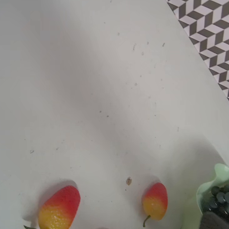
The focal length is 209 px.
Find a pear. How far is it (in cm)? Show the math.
Pixel: (155, 201)
Edge pixels: (142, 205), (167, 204)
Span in the image = sqrt((167 - 142)**2 + (205 - 204)**2) = 25 px
Actual span ~ 4.1 cm
Depth = focal length * actual span / span in the image = 209 * 4.1 / 25 = 34.3 cm
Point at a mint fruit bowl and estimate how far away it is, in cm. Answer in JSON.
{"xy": [223, 176], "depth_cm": 38.3}
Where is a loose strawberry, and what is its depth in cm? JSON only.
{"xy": [58, 210], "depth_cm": 25.0}
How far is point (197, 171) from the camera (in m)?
0.425
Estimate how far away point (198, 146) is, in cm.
44.6
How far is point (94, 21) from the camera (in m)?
0.378
